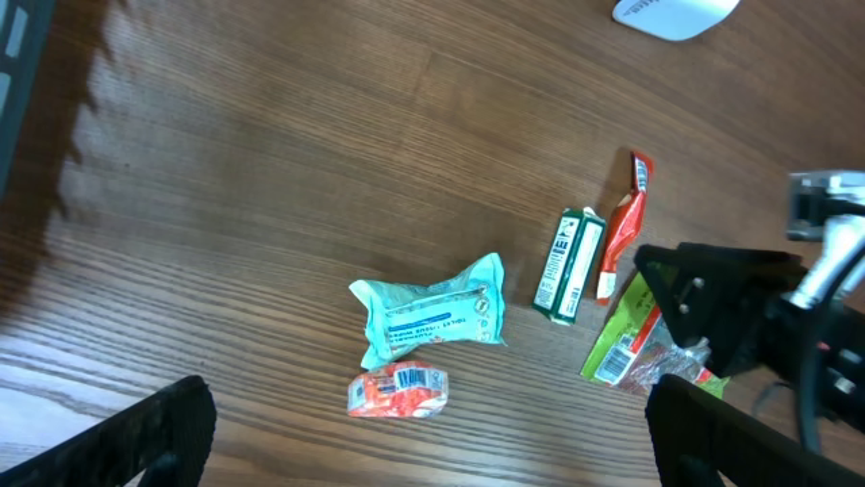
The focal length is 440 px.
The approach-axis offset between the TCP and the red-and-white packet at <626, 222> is 29.7cm.
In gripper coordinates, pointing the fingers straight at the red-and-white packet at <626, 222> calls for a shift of 17.5cm right and 8.5cm down.
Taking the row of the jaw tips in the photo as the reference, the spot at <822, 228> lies above it.
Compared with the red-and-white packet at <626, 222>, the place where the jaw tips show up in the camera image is lower.
